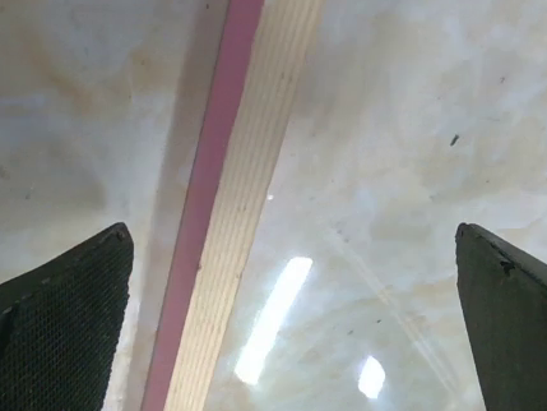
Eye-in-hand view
Check which of pixel column 446, row 283 and pixel column 126, row 19 is farther from the camera. Answer in a sentence.
=> Pixel column 446, row 283 is farther.
does pixel column 435, row 21 sit closer to the lens than pixel column 191, row 7 does
Reply YES or NO.
=> NO
Looking at this photo, what's the depth of pixel column 100, row 158? No need to be exact. Tell me briefly.
=> 15 centimeters, roughly.
I want to know how far pixel column 421, row 313 is from the camera. No need to be exact. Tell me briefly.
=> Around 26 centimeters.
What's the distance between pixel column 420, row 97 and pixel column 100, row 158? No need to be exact. Answer in a sentence.
=> I'd say 10 centimeters.
Pixel column 420, row 97 is how far from the camera? No need to be exact. Tell me briefly.
=> Close to 18 centimeters.
Pixel column 435, row 21 is how far from pixel column 126, row 19? No need to be exact. Tell me briefly.
=> Just about 9 centimeters.
